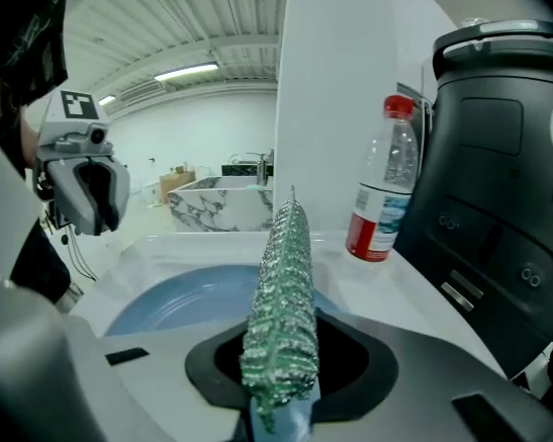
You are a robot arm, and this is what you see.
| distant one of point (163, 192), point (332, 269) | point (163, 192) |
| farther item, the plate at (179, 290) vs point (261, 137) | point (261, 137) |
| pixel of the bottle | (383, 180) |
